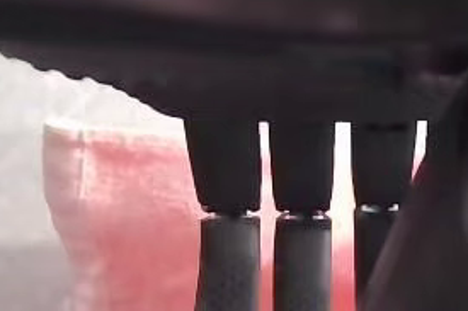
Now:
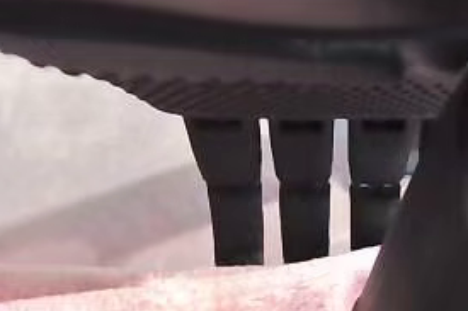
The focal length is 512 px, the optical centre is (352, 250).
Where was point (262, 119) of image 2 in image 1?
on the gripper
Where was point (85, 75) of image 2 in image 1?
on the gripper
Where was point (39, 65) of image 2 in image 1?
on the gripper
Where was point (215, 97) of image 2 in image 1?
on the gripper
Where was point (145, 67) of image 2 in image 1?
on the gripper
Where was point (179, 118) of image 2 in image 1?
on the gripper
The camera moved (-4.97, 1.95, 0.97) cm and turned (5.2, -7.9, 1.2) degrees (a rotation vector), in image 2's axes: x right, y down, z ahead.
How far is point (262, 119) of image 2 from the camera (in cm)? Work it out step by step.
In image 1: it moves with the camera, so can't triangulate
Depth ≈ 6.1 cm
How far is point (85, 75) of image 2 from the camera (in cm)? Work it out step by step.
In image 1: it moves with the camera, so can't triangulate
Depth ≈ 5.1 cm
